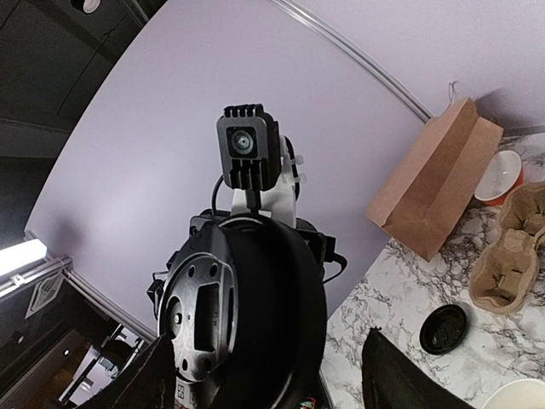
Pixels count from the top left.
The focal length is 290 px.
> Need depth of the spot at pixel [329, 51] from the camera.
The estimated depth of the spot at pixel [329, 51] from the camera is 76.8 cm.
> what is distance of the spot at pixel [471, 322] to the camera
The camera is separated from the spot at pixel [471, 322] by 35.7 cm.
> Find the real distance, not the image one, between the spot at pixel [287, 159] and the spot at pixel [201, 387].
A straight line from the spot at pixel [287, 159] to the spot at pixel [201, 387] would be 15.3 cm long.
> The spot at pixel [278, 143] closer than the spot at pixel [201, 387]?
No
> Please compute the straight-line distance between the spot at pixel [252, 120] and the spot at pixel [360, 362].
Going straight from the spot at pixel [252, 120] to the spot at pixel [360, 362] covers 56.1 cm.
